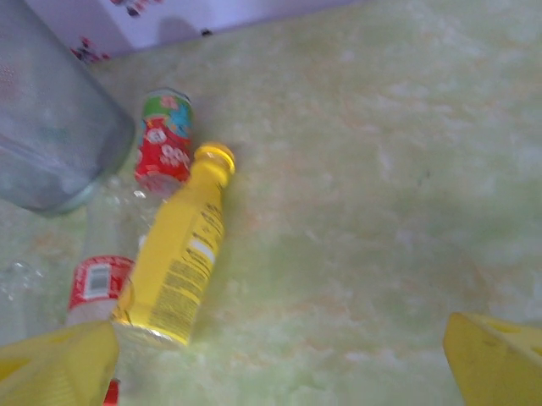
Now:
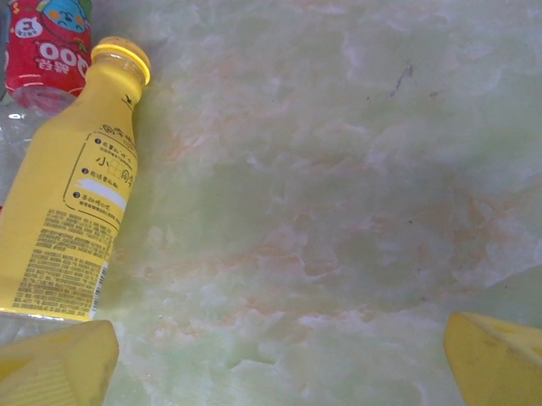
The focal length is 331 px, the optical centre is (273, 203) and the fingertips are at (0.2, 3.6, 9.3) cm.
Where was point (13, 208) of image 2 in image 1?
[147, 256]
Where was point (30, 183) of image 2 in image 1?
[159, 241]
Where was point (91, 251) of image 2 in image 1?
[194, 293]
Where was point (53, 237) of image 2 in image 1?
[173, 278]
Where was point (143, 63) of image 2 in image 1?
[231, 160]
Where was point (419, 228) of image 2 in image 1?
[437, 288]
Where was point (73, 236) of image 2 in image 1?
[185, 280]
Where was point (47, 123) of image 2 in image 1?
[169, 201]
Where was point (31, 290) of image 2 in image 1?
[159, 314]
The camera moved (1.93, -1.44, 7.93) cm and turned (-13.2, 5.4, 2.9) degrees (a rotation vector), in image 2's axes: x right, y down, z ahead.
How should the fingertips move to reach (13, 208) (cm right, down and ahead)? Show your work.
Same point in image 1: (147, 256)
Lens distortion: small
Corrected for the turn = (147, 256) rotated by (13.2, -5.4, -2.9) degrees = (113, 187)
Disparity in x = 113 - 13 = 100 px
Pixels from centre = 113 - 273 = -160 px
Depth = (focal length × move right - pixels from centre × move ahead) / disparity = (331 × 1.93 - (-160) × 7.93) / 100 = (638.83 - (-1268.8)) / 100 = 1907.63 / 100 = 19.1 cm
Right of the camera ≈ -15.2 cm
Down from the camera ≈ 0.3 cm
From the fingertips = (right, down, depth) - fingertips = (-15.2, 0.3, 19.1) - (0.2, 3.6, 9.3) = (-15.4, -3.3, 9.8) cm
Between the fingers? no
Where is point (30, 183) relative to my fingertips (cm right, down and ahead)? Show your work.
Same point in image 1: (159, 241)
Lens distortion: small
Corrected for the turn = (159, 241) rotated by (13.2, -5.4, -2.9) degrees = (123, 171)
Disparity in x = 123 - 30 = 93 px
Pixels from centre = 123 - 273 = -150 px
Depth = (focal length × move right - pixels from centre × move ahead) / disparity = (331 × 1.93 - (-150) × 7.93) / 93 = (638.83 - (-1189.5)) / 93 = 1828.33 / 93 = 19.7 cm
Right of the camera = (x - centre x) × depth / focal length = (30 - 273) × 19.7 / 331 = -14.5 cm
Down from the camera = (y - centre y) × depth / focal length = (183 - 203) × 19.7 / 331 = -1.2 cm
From the fingertips = (right, down, depth) - fingertips = (-14.5, -1.2, 19.7) - (0.2, 3.6, 9.3) = (-14.7, -4.8, 10.4) cm
Between the fingers? no
